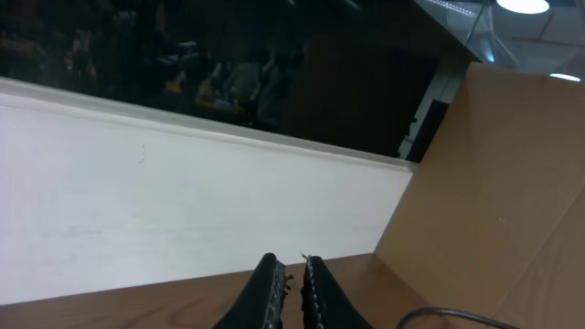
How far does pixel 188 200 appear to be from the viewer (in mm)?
617

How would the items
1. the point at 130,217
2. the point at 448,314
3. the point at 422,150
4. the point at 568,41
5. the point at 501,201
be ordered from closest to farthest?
the point at 130,217 < the point at 501,201 < the point at 448,314 < the point at 422,150 < the point at 568,41

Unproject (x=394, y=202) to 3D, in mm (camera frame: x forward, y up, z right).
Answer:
(1090, -138, 368)

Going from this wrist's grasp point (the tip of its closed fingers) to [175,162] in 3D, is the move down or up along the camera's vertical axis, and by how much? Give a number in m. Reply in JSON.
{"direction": "up", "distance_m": 0.039}

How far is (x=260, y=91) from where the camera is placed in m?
0.707

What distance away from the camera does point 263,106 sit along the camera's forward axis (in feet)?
2.378

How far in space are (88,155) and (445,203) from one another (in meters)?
0.975

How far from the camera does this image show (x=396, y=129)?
1.050m

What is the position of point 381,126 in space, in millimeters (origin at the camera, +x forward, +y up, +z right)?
(998, 129, 294)

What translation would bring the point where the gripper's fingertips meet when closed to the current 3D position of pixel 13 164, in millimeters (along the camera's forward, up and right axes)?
(338, 34, -414)

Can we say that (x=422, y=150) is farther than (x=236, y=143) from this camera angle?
Yes

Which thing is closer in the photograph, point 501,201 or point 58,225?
point 58,225

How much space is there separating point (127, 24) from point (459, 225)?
1013mm

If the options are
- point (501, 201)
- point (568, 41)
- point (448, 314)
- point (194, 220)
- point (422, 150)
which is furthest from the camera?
point (568, 41)

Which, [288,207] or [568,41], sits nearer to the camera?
[288,207]

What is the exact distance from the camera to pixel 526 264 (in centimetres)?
79.8

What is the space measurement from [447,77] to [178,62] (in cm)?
93.3

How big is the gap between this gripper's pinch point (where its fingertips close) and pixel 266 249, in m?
0.742

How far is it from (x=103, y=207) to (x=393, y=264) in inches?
37.15

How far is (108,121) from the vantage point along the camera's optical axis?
479 mm

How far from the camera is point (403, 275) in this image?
41.45 inches

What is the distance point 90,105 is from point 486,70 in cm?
102.8

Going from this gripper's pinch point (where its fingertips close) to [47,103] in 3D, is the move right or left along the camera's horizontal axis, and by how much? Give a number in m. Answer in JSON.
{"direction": "left", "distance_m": 0.361}

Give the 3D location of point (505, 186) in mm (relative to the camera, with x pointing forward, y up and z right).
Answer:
(844, -63, 608)

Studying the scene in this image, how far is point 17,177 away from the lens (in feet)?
1.452

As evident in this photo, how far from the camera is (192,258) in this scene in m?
0.681

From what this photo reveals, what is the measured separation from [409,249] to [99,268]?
925mm
